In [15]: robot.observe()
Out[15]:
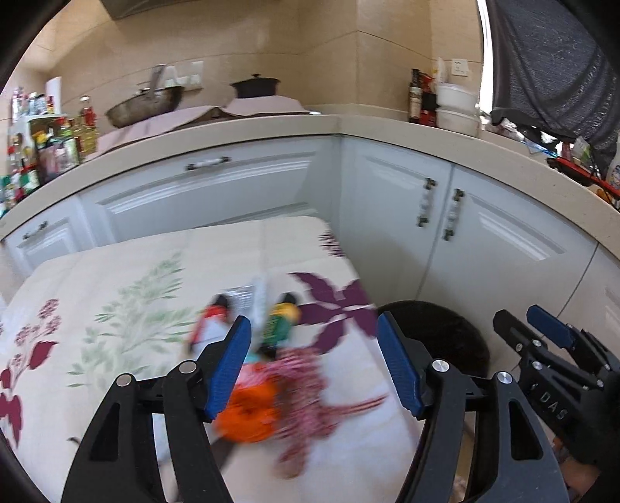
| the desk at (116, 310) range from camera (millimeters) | 221 |
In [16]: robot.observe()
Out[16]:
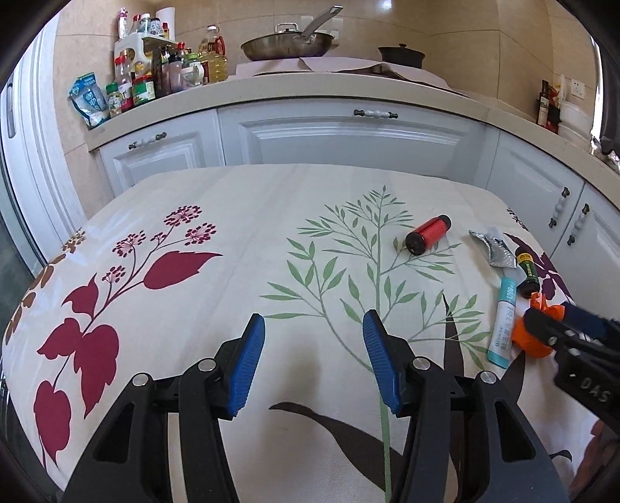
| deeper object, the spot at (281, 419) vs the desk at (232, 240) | desk at (232, 240) |
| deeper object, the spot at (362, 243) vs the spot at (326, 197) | spot at (326, 197) |
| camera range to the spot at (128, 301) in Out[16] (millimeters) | 170 |
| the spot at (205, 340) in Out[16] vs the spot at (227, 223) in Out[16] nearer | spot at (205, 340) in Out[16] |
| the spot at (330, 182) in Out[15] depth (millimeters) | 765 |
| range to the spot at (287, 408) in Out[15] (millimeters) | 138 |
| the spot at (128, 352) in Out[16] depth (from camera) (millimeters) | 132 |
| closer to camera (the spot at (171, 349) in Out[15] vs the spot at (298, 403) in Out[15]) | spot at (298, 403) in Out[15] |
